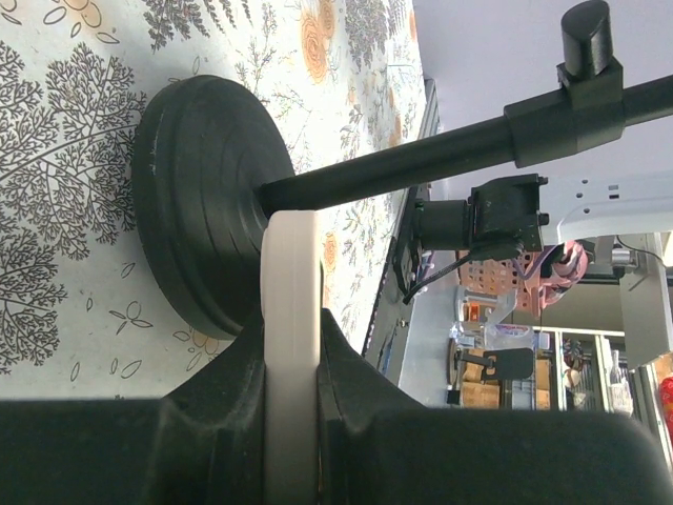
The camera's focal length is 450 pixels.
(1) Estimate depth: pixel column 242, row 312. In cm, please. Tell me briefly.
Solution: The depth is 18.2 centimetres.
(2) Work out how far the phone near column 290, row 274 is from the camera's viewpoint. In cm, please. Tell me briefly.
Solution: Estimated at 9.9 centimetres.
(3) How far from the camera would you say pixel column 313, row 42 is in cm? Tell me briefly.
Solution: Pixel column 313, row 42 sits about 31.0 centimetres away.
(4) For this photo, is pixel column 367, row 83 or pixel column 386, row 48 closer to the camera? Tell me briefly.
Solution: Pretty sure it's pixel column 367, row 83.
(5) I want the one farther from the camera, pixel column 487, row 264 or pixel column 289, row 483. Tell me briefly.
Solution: I think pixel column 487, row 264.
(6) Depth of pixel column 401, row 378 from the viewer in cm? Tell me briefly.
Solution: 52.9 centimetres from the camera.
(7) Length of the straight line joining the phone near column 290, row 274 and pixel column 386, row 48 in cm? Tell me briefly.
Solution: My estimate is 45.3 centimetres.
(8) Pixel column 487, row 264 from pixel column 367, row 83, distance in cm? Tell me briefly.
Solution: approx 70.8 centimetres
